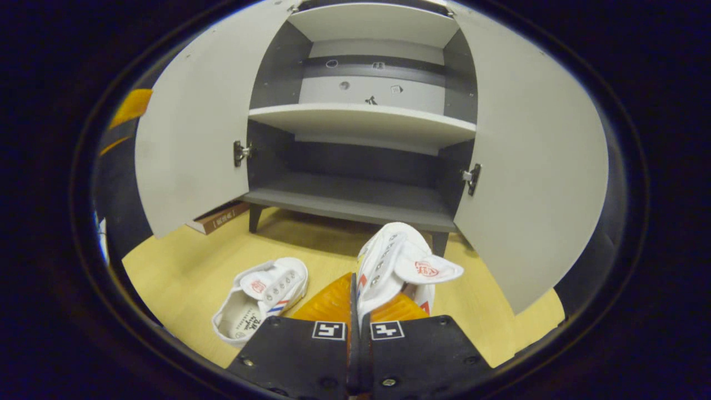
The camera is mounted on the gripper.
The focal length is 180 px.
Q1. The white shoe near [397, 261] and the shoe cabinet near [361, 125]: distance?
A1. Estimated: 33.3 centimeters.

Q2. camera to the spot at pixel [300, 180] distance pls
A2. Roughly 45.0 centimeters from the viewpoint.

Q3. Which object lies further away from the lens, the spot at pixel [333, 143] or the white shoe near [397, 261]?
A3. The more distant is the spot at pixel [333, 143].

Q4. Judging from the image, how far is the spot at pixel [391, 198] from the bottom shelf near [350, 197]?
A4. Straight line: 9.1 centimeters.

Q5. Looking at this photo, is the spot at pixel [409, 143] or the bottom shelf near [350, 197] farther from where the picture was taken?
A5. The spot at pixel [409, 143] lies farther out.

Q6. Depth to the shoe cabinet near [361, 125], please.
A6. Approximately 35.1 centimeters.

